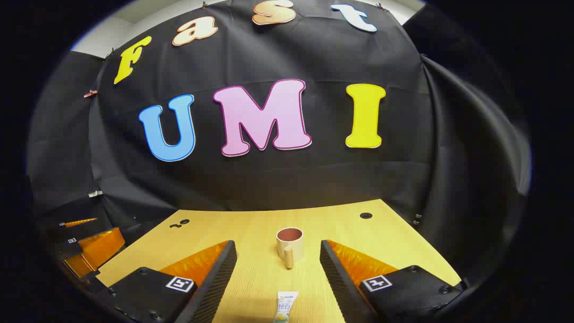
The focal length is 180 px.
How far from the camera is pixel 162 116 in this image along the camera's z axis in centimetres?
57.7

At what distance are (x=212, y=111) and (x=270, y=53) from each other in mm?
345

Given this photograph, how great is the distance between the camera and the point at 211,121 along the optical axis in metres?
0.612

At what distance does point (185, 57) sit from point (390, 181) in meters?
1.139

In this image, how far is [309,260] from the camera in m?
0.419

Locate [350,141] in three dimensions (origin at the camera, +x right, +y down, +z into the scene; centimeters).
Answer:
(25.9, -9.3, 66.0)

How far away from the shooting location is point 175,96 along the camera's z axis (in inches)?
22.15

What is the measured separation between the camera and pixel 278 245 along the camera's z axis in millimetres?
429

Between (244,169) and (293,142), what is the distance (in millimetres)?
239

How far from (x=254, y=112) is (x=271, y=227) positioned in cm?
51.4

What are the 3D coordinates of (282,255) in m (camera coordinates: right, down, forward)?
(-0.009, 0.302, 0.423)

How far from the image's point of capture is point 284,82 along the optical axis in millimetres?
580

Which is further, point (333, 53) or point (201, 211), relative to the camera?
point (201, 211)

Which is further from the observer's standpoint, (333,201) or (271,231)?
(333,201)

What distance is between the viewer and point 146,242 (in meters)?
0.464

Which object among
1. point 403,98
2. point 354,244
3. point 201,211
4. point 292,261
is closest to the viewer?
point 292,261

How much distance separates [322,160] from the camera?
687mm

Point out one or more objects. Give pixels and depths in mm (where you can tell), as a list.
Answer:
- toothpaste (284,307)
- desk (393,235): 452 mm
- cup (289,245): 398 mm
